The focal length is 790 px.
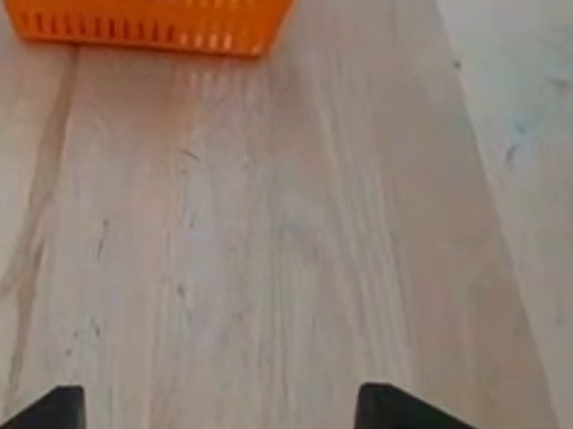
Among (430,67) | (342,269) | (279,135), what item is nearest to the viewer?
(342,269)

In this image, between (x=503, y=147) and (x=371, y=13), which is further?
(x=371, y=13)

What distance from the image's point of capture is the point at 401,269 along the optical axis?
1.063 ft

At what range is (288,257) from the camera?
31.9cm

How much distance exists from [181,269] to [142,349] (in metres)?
0.04

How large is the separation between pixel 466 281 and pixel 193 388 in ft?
0.40

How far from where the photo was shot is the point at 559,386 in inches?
11.76

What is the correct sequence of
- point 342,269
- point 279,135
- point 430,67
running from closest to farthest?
point 342,269
point 279,135
point 430,67

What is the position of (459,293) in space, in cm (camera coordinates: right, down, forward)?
(6.5, 3.2, 32.1)

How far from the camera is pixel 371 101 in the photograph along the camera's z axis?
39.4 centimetres

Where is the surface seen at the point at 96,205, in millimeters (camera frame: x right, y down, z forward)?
(-79, -4, 319)

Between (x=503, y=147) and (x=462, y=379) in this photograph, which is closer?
(x=462, y=379)

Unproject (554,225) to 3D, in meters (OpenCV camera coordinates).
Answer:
(0.110, 0.006, 0.356)

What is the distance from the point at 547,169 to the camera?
380 millimetres

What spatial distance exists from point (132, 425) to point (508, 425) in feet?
0.42

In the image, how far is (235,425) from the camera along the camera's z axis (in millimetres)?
263

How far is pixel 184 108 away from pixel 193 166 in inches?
1.54

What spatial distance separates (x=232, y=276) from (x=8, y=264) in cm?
8.7

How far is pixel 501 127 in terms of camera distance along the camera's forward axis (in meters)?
0.40

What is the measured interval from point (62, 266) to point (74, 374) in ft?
0.16

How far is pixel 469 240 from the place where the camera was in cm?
34.2

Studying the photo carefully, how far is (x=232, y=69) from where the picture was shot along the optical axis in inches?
15.58

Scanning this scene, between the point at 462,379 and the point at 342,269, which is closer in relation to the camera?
the point at 462,379
